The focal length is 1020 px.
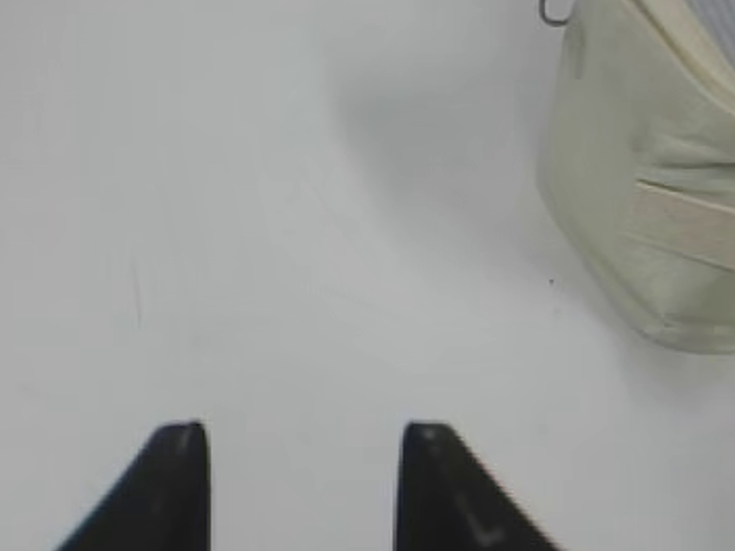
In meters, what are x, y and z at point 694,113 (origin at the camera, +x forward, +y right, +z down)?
(0.334, 0.103, -0.052)

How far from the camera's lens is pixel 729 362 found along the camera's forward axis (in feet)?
1.372

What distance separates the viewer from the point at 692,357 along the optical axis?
1.372 ft

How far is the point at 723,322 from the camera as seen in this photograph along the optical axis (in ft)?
1.321

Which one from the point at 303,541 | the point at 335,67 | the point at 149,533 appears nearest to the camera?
the point at 149,533

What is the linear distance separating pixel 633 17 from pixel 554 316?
129mm

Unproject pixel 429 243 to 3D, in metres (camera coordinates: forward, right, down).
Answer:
(0.449, 0.027, -0.014)

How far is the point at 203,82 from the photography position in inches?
20.18

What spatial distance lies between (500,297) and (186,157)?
6.28 inches

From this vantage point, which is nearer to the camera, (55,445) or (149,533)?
(149,533)

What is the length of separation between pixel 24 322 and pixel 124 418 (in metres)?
0.064

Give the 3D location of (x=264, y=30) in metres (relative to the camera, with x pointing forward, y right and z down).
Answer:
(0.547, -0.056, -0.133)

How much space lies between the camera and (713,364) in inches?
16.40

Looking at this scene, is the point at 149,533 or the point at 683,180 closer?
the point at 149,533

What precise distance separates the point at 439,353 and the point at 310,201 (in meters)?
0.099

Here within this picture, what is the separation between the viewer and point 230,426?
379 mm

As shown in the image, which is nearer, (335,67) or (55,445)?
(55,445)

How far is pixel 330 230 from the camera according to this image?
0.449m

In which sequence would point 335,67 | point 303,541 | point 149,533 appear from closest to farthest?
point 149,533
point 303,541
point 335,67

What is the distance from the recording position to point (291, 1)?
22.37 inches

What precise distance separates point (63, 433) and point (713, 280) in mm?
240

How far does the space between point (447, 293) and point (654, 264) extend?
85 millimetres

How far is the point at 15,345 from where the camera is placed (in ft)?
1.296
